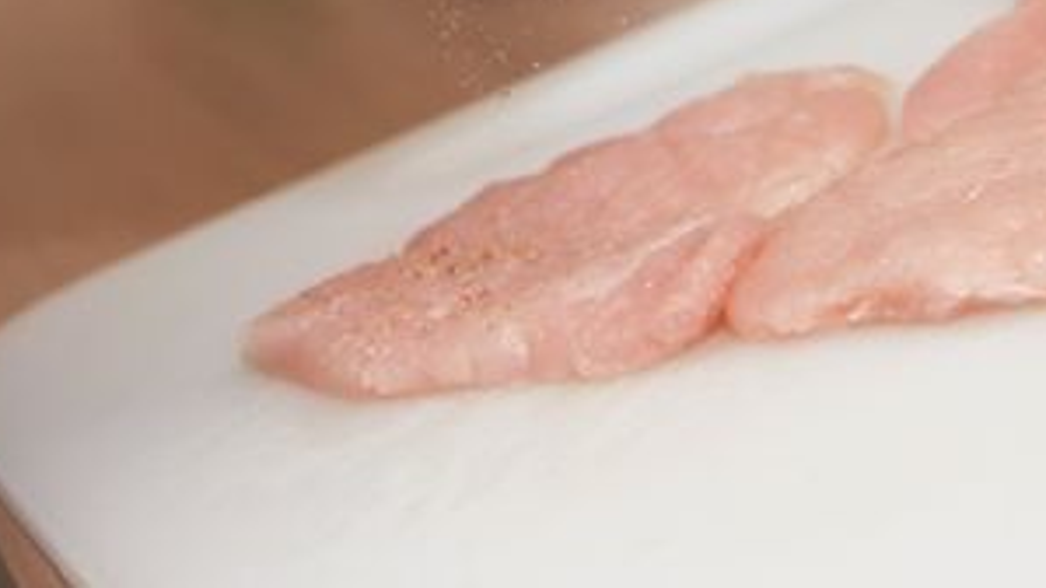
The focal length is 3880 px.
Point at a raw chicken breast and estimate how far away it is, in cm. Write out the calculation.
Location: (582, 253)
Opposite edges: (274, 372), (883, 113)
Span in the image = √((883 − 274)² + (372 − 113)²) = 662 px
Actual span ≈ 12.0 cm
Depth = focal length × actual span / span in the image = 3880 × 12.0 / 662 = 70.3 cm
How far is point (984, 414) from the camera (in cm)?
61.1
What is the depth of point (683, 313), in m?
0.665
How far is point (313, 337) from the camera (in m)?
0.696
